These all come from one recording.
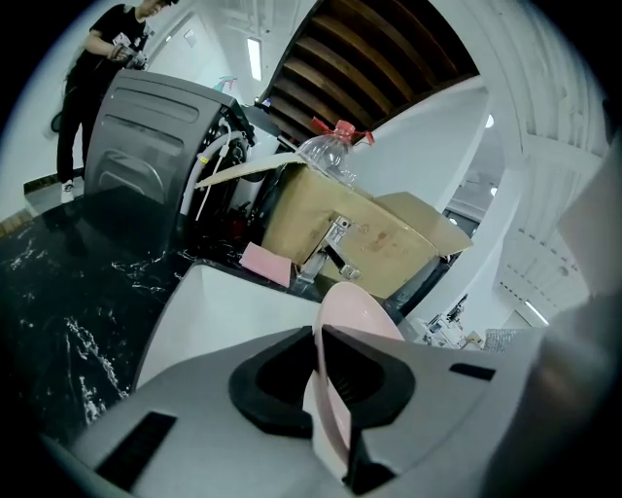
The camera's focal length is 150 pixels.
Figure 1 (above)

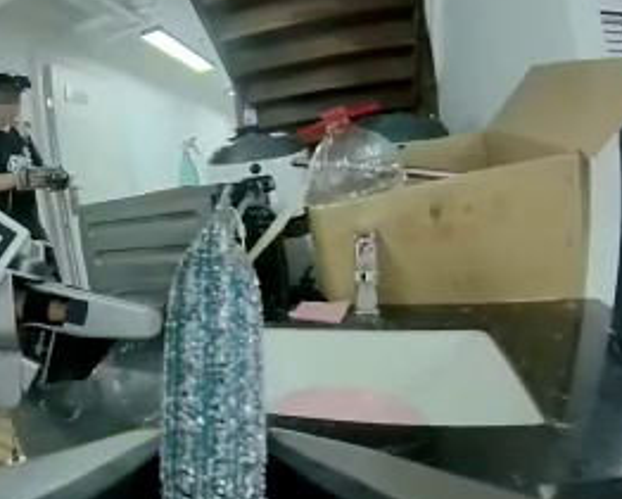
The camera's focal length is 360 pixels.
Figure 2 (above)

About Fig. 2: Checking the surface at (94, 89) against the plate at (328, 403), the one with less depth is the plate at (328, 403).
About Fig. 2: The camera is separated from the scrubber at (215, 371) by 0.08 meters.
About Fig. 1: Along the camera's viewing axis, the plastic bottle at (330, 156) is 0.40 meters out.
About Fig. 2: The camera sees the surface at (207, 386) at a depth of 0.08 meters.
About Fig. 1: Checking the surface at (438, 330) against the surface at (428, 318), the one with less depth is the surface at (438, 330).
